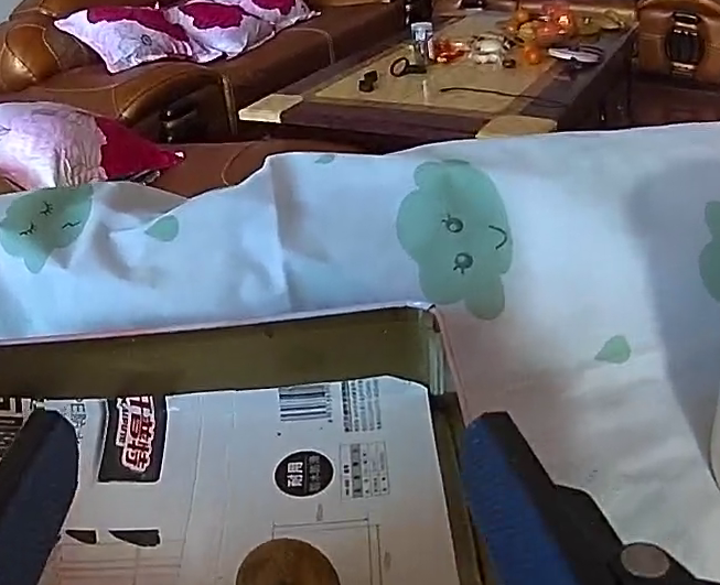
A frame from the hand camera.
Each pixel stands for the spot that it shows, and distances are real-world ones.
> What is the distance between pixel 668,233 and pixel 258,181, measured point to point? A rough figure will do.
Just about 17 centimeters.
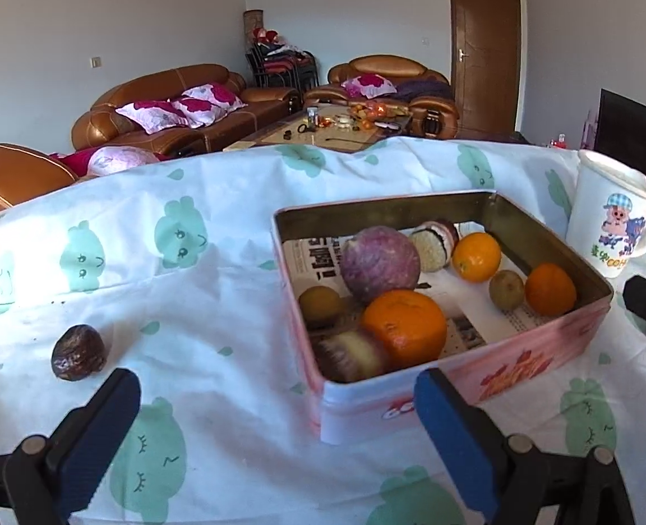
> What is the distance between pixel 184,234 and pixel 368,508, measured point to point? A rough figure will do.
Just about 23 centimeters.
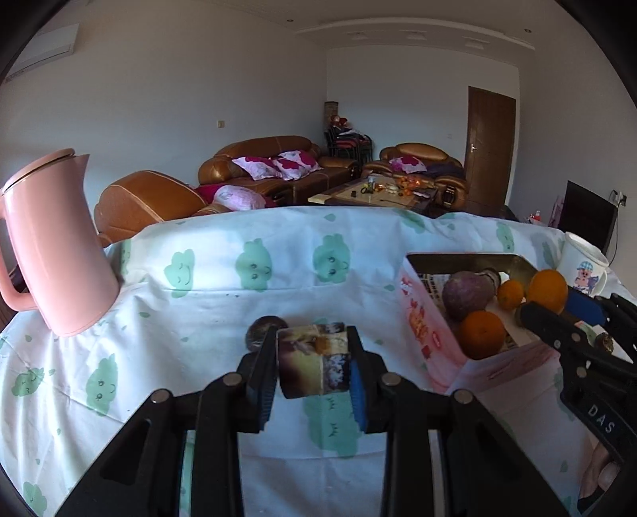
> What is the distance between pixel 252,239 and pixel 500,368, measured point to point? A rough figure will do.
Just about 29 centimeters.
